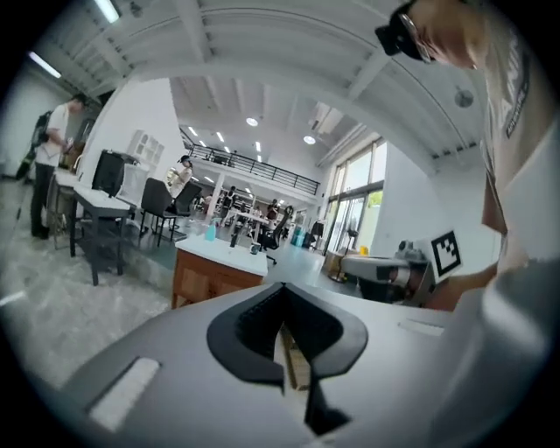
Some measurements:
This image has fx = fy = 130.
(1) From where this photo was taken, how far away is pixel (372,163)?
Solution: 3.47 m
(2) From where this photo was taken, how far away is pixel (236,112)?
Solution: 5.61 m
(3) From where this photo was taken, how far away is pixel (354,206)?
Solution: 4.07 m
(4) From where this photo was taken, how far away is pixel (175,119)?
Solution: 2.75 m
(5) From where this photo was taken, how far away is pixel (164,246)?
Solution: 1.43 m
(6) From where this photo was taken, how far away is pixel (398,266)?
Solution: 0.15 m
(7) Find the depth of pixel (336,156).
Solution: 5.44 m
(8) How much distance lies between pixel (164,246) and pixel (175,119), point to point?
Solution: 4.06 m
